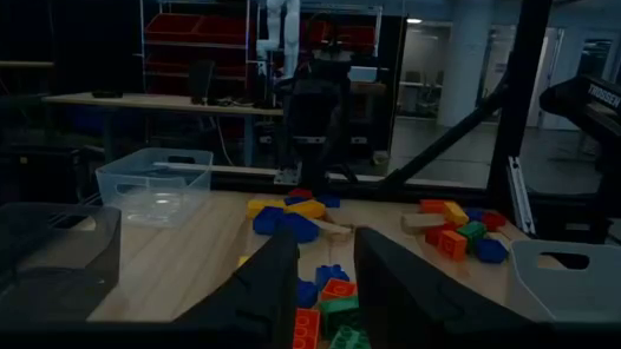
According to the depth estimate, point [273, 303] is 6.3 cm from the camera.
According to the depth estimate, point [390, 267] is 8.0 cm from the camera.
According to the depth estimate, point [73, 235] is 43.8 cm from the camera.
